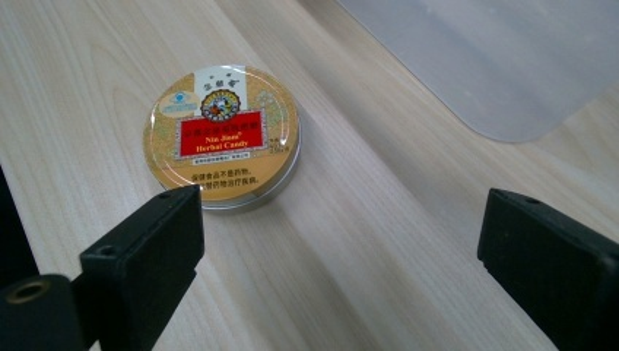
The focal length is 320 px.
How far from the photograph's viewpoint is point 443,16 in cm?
19.1

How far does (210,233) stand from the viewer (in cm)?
14.7

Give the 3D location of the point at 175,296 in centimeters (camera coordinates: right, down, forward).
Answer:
(-3.2, 2.9, 7.5)

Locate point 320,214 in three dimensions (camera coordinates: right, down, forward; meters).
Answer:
(0.006, 0.018, 0.149)

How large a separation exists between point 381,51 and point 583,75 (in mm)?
110

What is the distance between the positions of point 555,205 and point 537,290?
0.10 m

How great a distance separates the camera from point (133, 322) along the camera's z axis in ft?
0.20

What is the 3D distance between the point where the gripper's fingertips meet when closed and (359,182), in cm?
4.5

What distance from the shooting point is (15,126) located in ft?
0.57

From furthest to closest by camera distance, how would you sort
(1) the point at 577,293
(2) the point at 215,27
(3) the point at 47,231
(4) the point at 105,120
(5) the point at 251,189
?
1. (2) the point at 215,27
2. (4) the point at 105,120
3. (3) the point at 47,231
4. (5) the point at 251,189
5. (1) the point at 577,293

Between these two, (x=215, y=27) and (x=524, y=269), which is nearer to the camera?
(x=524, y=269)

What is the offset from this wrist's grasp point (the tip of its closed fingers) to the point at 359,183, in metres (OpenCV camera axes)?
(0.016, -0.005, 0.041)

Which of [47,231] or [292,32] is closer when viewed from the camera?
[47,231]

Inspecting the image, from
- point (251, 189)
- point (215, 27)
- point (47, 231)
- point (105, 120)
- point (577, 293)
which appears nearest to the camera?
point (577, 293)

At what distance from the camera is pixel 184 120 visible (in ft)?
0.47

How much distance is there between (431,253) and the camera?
0.460ft

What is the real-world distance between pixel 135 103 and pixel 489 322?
0.20 m

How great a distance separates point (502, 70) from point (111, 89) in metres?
0.22

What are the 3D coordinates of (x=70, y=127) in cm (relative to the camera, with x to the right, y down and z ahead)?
(-12.9, -2.6, 17.1)

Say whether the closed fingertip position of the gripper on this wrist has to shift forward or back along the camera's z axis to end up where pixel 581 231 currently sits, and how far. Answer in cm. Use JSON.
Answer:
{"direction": "back", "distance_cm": 4.8}

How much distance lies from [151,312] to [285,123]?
0.09 metres

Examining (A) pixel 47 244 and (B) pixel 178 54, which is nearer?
(A) pixel 47 244

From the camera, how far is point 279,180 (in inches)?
5.44

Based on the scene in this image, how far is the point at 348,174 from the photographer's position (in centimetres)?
15.5

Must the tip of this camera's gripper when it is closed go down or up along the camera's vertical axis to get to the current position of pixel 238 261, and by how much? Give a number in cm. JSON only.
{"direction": "down", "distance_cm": 3.0}

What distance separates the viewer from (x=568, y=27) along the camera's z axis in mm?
185

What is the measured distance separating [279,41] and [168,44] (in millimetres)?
67
